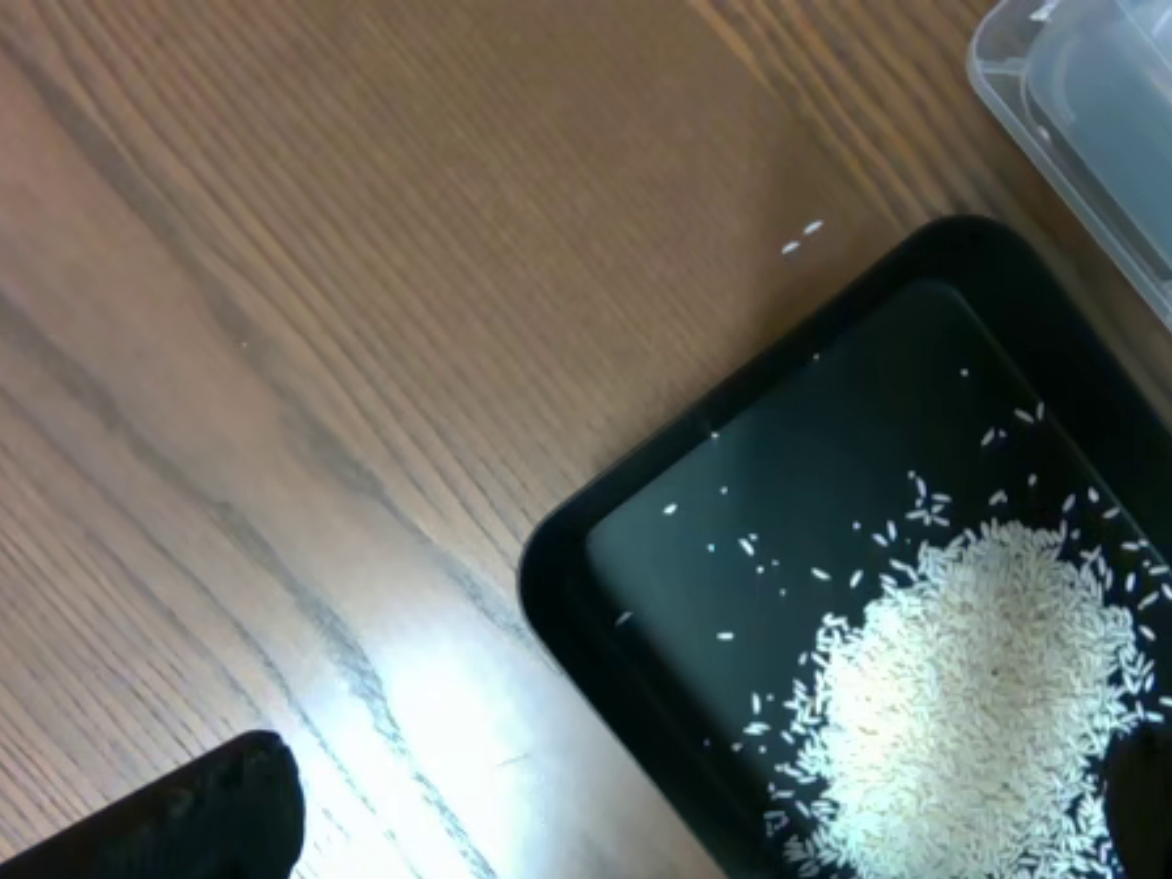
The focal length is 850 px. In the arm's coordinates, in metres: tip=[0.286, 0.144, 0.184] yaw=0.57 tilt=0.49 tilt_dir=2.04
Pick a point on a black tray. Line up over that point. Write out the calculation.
Black tray: at (948, 341)
Going straight down, the gripper lands at: (659, 593)
Offset right in the image ≈ 0.096 m
Offset up in the image ≈ 0.086 m
Image right, in the arm's axes = (cos(yaw), sin(yaw)) = (cos(0.57), sin(0.57)) = (0.842, 0.540)
Image up, in the arm's axes = (-sin(yaw), cos(yaw)) = (-0.540, 0.842)
Move = offset right × image right + offset up × image up = 0.096 × (0.842, 0.540) + 0.086 × (-0.540, 0.842) = (0.034, 0.124) m
Goal = tip + move = (0.286, 0.144) + (0.034, 0.124) = (0.320, 0.268) m
Length of the move = √(0.034² + 0.124²) = 0.129 m
Lined up before moving (within 0.02 m)? 0.129 ≥ 0.02, so no
